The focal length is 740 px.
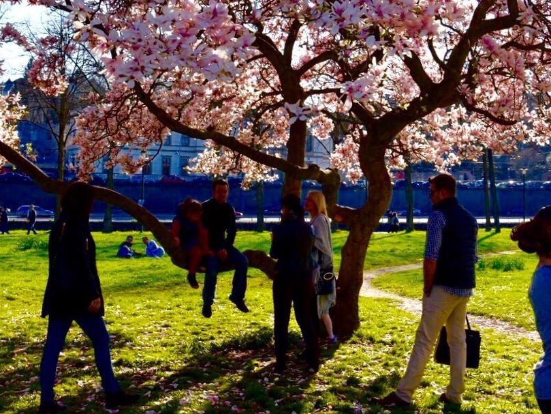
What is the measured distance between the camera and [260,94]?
46.4 feet

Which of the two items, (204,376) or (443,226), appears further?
(204,376)

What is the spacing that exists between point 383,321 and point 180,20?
8.04 metres

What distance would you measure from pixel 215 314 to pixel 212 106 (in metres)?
3.96

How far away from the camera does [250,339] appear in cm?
1061

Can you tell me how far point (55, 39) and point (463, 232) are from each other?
28.1ft

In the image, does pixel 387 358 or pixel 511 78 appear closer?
pixel 387 358

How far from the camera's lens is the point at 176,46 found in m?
5.97

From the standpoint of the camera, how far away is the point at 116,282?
18658 millimetres

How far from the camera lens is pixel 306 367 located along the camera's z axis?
9.11m

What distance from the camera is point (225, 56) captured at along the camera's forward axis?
6.11 m

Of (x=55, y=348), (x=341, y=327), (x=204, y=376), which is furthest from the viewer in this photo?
(x=341, y=327)

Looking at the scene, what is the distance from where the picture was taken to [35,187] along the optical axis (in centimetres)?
6824

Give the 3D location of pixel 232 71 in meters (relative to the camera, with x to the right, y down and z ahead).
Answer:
(-0.35, -1.09, 5.96)

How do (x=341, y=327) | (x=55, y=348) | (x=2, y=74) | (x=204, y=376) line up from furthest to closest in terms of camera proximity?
(x=2, y=74), (x=341, y=327), (x=204, y=376), (x=55, y=348)

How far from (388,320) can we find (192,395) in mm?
5947

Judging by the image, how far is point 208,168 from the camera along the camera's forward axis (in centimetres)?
2370

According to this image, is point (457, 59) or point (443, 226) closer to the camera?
point (443, 226)

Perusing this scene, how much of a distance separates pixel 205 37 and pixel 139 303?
9.32m

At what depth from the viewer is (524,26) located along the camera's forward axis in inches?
409

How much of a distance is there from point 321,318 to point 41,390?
178 inches

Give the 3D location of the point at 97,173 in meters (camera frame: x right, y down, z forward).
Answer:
(-18.70, -3.49, 77.00)

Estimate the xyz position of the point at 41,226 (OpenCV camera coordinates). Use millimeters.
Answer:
(-13726, 1165, 42944)
